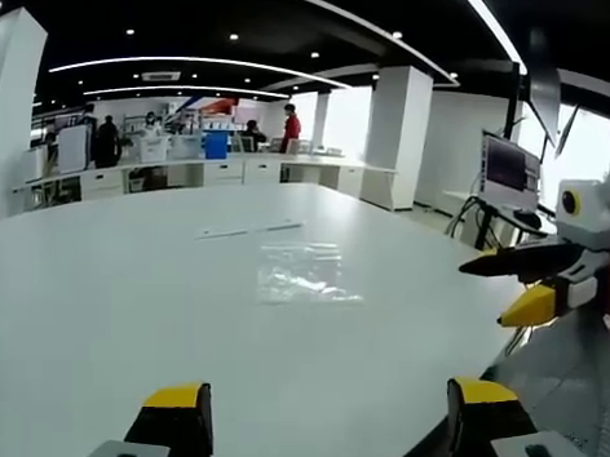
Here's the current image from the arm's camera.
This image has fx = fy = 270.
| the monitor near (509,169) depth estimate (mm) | 768 |
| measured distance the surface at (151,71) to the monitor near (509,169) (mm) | 7131 |
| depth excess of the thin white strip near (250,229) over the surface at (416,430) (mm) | 500 |
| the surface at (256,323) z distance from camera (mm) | 346 |
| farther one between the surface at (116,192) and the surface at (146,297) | surface at (116,192) |
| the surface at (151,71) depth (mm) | 5007 |
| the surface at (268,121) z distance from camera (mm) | 6060 |
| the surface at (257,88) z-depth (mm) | 6217 |
